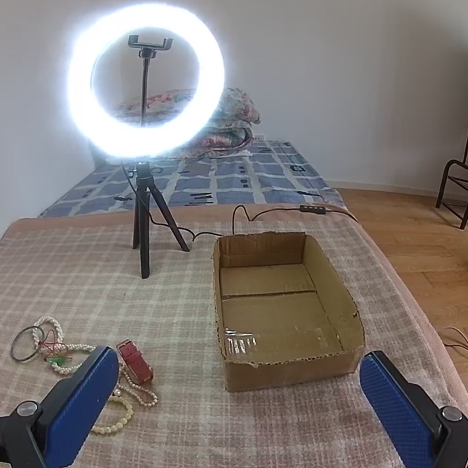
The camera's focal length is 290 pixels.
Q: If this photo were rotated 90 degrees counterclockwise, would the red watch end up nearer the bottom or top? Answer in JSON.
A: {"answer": "bottom"}
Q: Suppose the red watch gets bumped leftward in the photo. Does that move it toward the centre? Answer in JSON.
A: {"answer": "no"}
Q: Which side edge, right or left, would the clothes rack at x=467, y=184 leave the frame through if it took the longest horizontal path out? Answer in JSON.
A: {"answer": "left"}
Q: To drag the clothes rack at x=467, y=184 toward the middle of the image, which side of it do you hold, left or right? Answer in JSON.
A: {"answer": "left"}
